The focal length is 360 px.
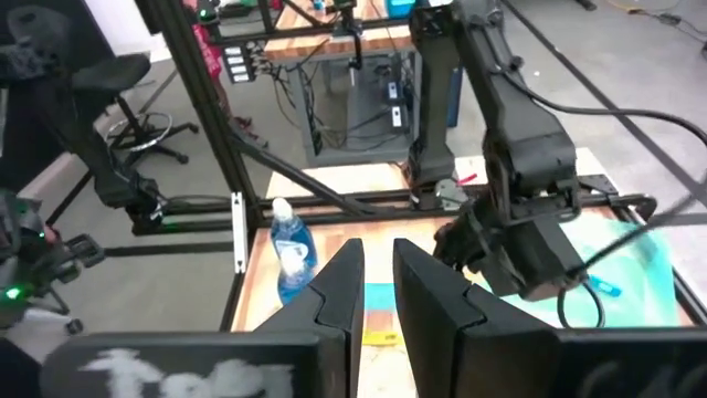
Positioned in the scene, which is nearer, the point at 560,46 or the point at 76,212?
the point at 76,212

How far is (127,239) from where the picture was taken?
2007 millimetres

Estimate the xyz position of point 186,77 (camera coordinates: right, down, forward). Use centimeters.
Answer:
(-24.9, -17.9, 54.0)

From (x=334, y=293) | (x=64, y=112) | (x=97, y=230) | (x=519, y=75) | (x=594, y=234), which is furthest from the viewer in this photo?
(x=97, y=230)

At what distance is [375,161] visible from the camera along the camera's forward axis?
192.3cm

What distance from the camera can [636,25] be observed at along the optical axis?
3.257 meters

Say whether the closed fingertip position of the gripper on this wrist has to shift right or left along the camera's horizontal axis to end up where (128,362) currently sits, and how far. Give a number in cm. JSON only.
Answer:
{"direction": "left", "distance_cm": 3.2}

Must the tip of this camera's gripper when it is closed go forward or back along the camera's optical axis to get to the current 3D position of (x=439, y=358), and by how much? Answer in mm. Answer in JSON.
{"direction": "back", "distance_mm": 38}

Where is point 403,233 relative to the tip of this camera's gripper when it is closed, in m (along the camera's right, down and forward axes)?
(0.095, 0.056, 0.611)

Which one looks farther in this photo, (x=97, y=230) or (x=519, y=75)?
(x=97, y=230)

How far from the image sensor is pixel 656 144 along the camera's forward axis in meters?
2.088

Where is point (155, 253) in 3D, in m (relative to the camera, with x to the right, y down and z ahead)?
(-1.038, 0.304, 1.899)

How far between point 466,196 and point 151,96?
10.878ft

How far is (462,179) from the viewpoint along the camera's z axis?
2.644 feet

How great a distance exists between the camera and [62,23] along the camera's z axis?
208.8 centimetres

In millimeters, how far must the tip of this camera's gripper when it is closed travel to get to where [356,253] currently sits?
19

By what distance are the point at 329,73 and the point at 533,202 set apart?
8.585 feet

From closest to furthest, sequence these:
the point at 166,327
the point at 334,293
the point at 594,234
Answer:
the point at 334,293, the point at 594,234, the point at 166,327

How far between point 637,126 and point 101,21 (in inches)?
163.49

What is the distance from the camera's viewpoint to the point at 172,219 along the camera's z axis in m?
0.814

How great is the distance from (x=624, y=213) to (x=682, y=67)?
9.702ft

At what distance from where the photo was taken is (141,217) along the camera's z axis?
2.504 ft

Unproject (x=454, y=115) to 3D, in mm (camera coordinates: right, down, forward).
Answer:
(667, -519, 2306)

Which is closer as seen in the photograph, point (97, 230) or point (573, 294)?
point (573, 294)

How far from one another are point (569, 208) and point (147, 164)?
2643 mm

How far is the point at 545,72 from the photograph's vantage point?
9.320 feet

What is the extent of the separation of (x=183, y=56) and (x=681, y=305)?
2.773 feet
